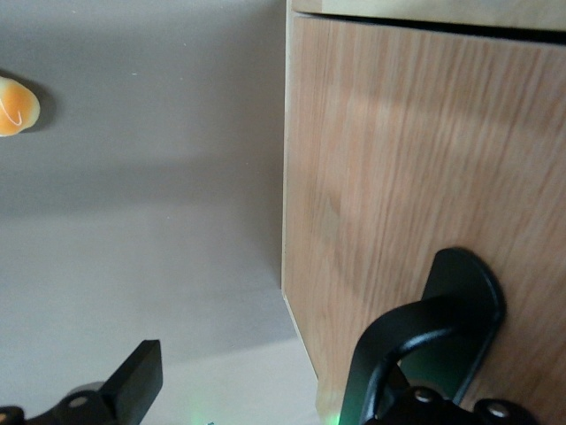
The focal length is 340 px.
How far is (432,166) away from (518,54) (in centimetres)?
4.9

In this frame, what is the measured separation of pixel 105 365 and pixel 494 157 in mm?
489

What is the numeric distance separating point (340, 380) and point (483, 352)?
0.17 m

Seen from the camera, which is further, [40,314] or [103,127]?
[40,314]

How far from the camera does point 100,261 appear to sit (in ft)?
1.18

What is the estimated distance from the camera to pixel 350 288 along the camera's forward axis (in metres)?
0.23

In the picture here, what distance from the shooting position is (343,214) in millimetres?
230

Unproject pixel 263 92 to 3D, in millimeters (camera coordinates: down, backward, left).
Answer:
(-116, -316, 20)

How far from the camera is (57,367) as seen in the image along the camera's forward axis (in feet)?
1.37

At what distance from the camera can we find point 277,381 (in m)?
0.56

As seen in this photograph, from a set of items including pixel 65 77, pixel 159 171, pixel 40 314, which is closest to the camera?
pixel 65 77

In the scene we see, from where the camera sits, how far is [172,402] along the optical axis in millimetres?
514

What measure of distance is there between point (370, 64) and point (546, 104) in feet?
0.33

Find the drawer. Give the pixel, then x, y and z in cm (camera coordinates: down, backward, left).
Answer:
(424, 195), at (-1.0, -14.6, -5.9)

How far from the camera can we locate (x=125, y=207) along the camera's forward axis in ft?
1.10

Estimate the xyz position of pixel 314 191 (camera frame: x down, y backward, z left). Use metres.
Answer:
(-0.021, -0.283, -0.024)

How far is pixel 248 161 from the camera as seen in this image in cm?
34.7

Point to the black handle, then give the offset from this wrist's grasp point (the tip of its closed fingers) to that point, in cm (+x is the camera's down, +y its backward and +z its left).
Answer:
(441,333), offset (-1.2, 4.3, -6.7)

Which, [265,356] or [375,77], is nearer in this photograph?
[375,77]
